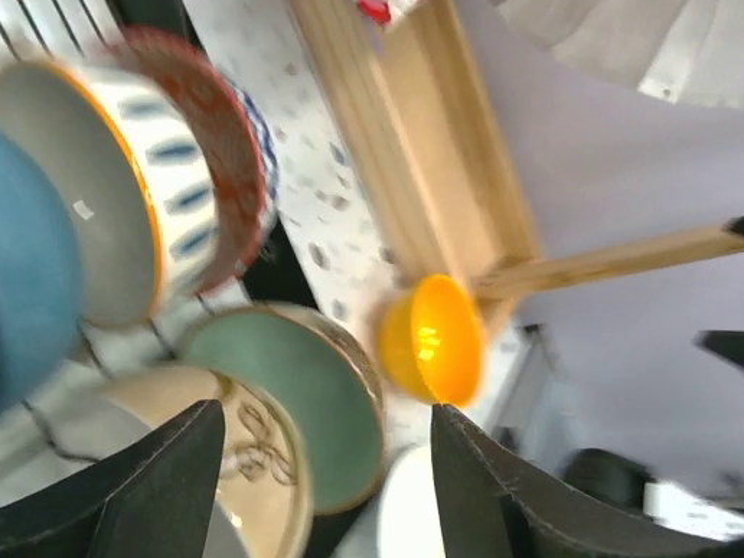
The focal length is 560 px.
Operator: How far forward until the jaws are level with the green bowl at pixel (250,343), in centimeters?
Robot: I'd say 8.7 cm.
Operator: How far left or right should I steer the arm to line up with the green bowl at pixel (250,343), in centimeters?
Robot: About 4.1 cm to the left.
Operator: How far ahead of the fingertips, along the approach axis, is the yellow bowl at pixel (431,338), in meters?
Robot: Estimated 0.240 m.
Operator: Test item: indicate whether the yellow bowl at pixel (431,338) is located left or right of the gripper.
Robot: Right, as far as I can tell.
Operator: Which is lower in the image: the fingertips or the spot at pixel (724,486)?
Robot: The spot at pixel (724,486) is lower in the image.
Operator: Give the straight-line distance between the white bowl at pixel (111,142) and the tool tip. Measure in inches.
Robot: I estimate 4.6 in.
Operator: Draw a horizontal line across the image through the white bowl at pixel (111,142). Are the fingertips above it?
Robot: No.
